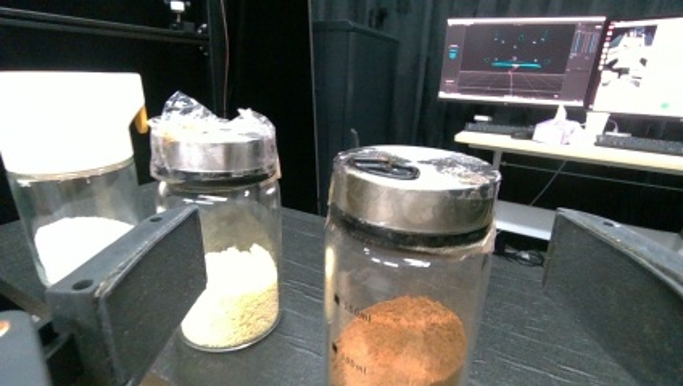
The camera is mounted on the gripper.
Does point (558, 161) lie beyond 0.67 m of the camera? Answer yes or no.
Yes.
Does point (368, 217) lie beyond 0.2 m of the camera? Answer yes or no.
No.
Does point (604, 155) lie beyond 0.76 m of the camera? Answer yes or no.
Yes.
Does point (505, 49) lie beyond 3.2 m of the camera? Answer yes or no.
No.
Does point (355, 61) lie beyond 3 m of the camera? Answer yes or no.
No.
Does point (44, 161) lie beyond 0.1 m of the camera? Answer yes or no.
Yes.
